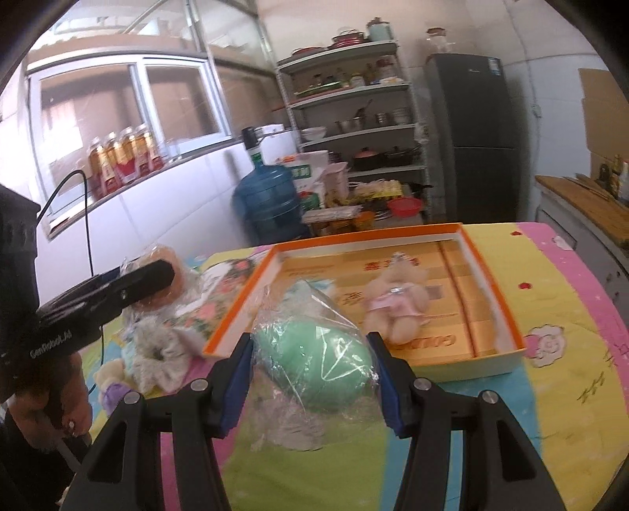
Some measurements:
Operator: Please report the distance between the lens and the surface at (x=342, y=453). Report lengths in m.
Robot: 0.144 meters
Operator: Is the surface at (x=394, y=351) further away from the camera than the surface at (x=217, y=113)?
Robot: Nope
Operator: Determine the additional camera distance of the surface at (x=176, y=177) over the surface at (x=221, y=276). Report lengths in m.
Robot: 0.412 meters
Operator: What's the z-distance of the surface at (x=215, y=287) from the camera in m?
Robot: 0.282 meters
